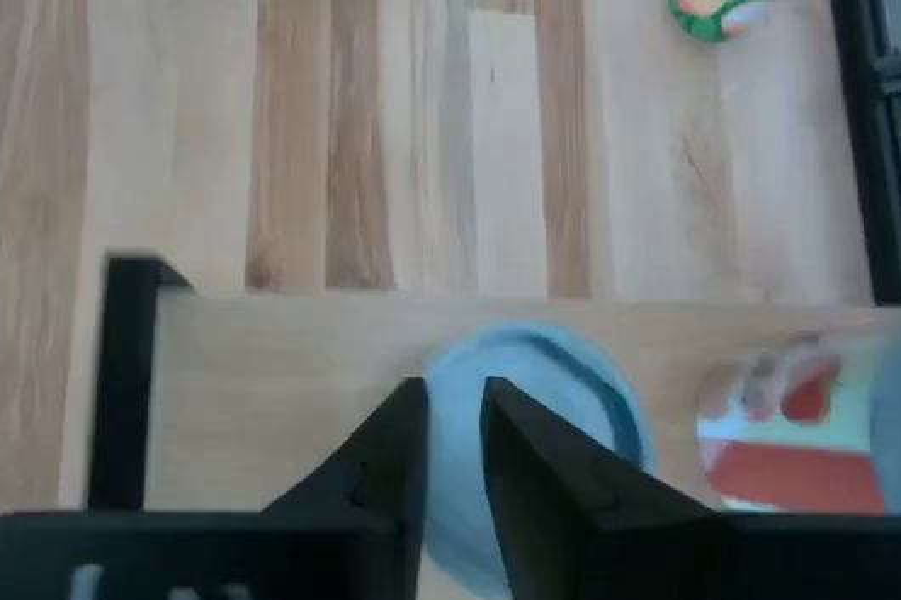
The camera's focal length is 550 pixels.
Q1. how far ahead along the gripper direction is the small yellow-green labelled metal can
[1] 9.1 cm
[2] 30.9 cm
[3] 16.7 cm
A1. 2

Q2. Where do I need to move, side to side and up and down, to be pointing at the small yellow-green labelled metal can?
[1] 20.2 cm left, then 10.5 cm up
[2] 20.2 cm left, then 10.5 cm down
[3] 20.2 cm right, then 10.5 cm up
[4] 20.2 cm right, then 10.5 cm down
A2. 3

